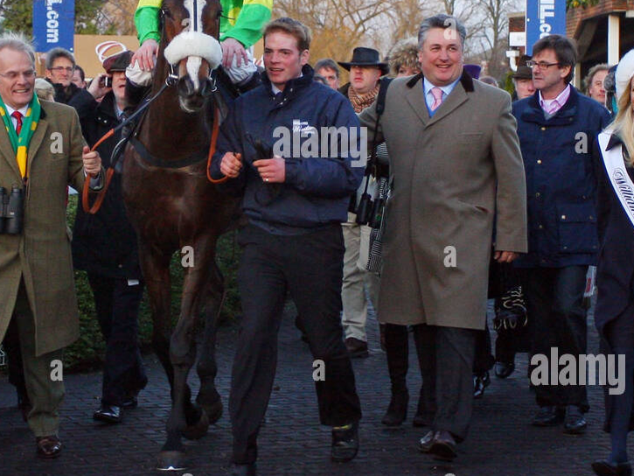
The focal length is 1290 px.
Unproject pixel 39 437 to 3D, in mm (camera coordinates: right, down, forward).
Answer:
(-1395, 1005, 6550)

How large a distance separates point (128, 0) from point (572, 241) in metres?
34.2

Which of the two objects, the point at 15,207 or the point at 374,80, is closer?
the point at 15,207

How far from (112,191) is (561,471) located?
3.02 metres

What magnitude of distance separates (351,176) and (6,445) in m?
2.36

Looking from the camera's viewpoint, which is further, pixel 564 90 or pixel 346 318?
pixel 346 318

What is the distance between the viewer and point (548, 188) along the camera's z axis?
7.48 m

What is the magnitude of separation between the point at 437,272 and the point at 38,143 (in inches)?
83.6

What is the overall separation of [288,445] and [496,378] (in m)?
2.60

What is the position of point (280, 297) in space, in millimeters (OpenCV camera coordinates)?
(-177, 283, 6228)

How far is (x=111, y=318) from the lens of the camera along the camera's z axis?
777 centimetres

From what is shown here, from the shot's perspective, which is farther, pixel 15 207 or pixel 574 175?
pixel 574 175

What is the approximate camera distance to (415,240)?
21.8 feet

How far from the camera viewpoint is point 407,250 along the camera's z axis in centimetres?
673

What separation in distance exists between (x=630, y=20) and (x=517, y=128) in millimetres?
30825

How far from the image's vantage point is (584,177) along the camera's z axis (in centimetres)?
750

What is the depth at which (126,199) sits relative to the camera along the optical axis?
22.4 feet

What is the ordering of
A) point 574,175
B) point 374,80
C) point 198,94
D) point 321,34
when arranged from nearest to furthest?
point 198,94 < point 574,175 < point 374,80 < point 321,34

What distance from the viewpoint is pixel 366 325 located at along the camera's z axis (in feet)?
36.6

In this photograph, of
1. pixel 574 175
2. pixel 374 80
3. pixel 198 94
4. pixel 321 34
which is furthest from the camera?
pixel 321 34

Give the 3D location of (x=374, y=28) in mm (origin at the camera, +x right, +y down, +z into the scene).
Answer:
(2799, -10153, 62252)

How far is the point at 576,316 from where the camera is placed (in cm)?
745

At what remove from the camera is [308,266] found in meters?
6.16
